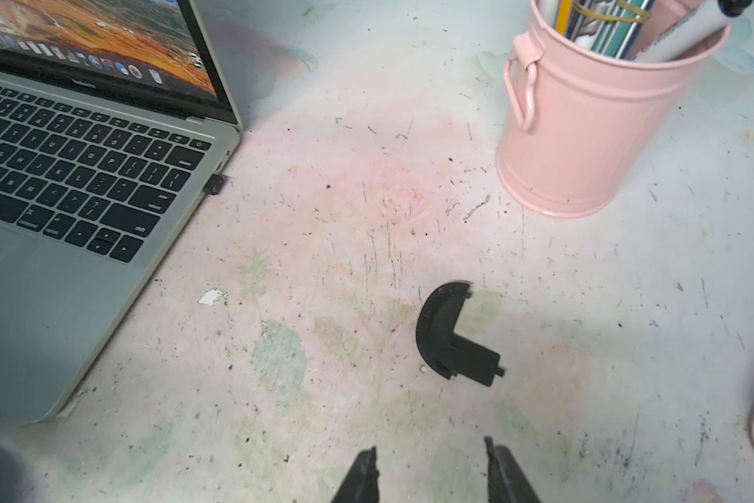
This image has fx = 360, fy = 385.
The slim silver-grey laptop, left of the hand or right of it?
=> Left.
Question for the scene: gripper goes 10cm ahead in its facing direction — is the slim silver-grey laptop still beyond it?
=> Yep.
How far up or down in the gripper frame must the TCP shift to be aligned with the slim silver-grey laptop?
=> 3.9cm up.
